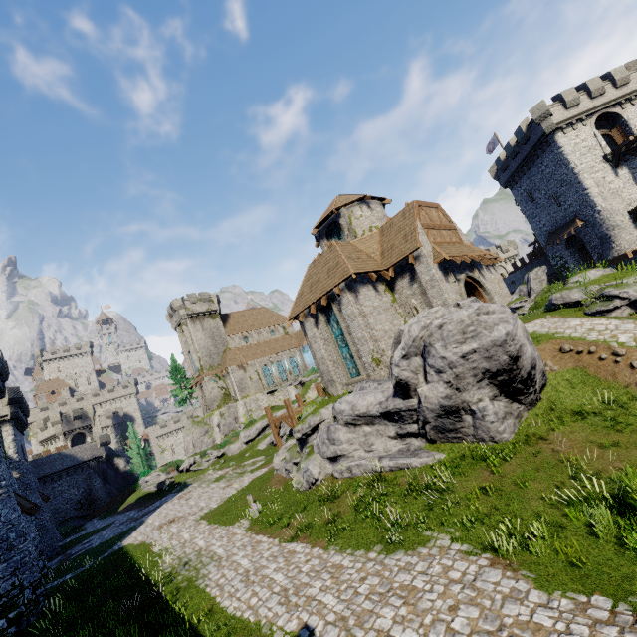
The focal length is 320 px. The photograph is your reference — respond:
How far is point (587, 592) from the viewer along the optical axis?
601cm

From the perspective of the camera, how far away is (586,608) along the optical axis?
224 inches

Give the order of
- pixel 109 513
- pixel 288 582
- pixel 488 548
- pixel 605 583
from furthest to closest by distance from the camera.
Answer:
1. pixel 109 513
2. pixel 288 582
3. pixel 488 548
4. pixel 605 583

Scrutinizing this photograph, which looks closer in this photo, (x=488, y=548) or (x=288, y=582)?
(x=488, y=548)

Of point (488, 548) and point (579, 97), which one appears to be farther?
point (579, 97)

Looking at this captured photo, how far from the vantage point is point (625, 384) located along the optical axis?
1091cm

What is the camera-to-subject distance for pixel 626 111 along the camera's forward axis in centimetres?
3144

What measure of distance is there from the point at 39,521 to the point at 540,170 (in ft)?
207

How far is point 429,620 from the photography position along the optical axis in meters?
6.62

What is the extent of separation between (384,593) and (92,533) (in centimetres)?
3884

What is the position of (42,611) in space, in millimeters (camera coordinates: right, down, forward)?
(-14254, 15128, 16438)

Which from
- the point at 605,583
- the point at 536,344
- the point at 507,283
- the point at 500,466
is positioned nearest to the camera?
the point at 605,583

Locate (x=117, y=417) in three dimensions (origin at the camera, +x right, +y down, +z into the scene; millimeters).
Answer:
(-44787, 22115, 71125)

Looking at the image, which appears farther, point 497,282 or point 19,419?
point 19,419

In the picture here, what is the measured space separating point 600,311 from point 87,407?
70.6 meters

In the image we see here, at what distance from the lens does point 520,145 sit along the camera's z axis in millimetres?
36125

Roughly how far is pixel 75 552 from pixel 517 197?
60.0 m

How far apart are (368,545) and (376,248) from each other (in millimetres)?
15875

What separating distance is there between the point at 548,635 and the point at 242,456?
126 ft

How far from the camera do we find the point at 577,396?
11.7 meters

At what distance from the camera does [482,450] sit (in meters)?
11.7

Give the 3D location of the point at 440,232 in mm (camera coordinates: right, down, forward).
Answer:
(7543, -5326, 19703)

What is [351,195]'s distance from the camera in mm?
23562
